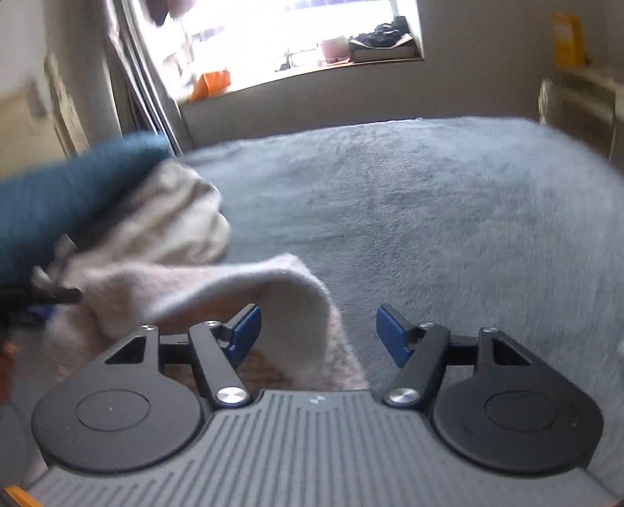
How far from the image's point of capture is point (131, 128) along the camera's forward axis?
1454mm

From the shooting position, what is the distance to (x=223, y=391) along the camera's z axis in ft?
0.213

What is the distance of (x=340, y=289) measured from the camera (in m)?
0.380

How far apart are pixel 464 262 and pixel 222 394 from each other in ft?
1.231

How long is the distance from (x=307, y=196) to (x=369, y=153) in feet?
0.842

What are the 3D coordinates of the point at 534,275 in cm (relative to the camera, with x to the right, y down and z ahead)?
(28.8, 3.3, 31.0)

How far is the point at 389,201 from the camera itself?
52.8 centimetres

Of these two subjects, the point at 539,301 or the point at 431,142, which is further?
the point at 431,142

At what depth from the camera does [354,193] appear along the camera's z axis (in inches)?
22.81

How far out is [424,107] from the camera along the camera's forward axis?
1.344 m

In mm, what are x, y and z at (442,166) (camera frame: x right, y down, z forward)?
(282, -192, 606)

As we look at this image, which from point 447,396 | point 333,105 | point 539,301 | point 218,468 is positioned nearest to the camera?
point 218,468

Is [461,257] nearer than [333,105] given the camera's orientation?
Yes

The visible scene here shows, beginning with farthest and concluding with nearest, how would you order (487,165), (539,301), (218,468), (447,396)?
1. (487,165)
2. (539,301)
3. (447,396)
4. (218,468)

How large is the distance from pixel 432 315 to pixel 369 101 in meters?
1.387

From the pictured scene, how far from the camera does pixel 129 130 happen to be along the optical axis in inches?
56.82

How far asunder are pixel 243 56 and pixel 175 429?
7.991 feet

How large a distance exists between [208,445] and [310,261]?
395 mm

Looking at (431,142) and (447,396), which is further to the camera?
(431,142)

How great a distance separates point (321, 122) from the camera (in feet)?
4.925

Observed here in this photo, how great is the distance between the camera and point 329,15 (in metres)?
1.633

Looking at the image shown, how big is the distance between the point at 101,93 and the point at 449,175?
190.5 centimetres

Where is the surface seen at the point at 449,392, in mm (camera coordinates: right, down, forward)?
(33, 36, 62)
